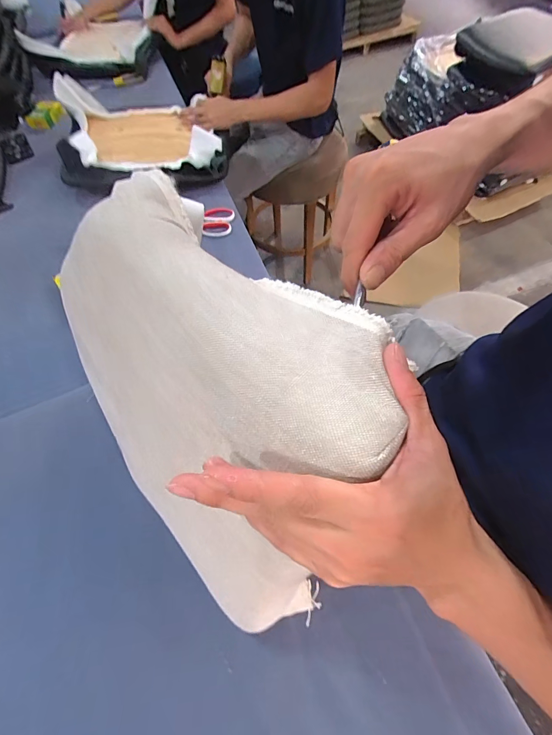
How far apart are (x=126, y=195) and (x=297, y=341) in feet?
0.718

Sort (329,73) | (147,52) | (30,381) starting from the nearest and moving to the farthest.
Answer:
(30,381)
(329,73)
(147,52)

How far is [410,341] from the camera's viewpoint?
0.634 metres

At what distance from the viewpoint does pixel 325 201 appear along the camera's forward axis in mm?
1677

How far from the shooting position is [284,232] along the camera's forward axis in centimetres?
197.4

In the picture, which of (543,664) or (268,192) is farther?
(268,192)

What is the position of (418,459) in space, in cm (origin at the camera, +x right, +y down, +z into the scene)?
(7.7, 5.0, 18.5)

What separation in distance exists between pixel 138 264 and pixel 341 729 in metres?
0.573

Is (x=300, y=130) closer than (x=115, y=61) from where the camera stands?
Yes

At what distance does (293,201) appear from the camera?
4.437 feet

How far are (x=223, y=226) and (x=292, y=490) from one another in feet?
2.778

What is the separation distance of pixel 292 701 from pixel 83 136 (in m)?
1.331

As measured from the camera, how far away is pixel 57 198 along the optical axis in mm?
1049

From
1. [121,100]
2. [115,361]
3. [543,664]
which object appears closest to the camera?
[543,664]

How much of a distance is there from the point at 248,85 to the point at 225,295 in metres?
1.824

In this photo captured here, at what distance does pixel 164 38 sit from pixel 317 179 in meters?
1.280

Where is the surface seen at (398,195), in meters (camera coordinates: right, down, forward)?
(0.078, -0.109, 0.218)

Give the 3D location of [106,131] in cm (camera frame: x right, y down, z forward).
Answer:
(-53.0, -73.7, 107.3)

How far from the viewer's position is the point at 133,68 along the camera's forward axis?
5.113 ft

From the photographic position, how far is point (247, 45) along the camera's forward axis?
4.607ft

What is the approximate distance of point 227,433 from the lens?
0.705 ft

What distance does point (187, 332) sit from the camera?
22.2 centimetres

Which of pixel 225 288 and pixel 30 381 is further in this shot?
pixel 30 381
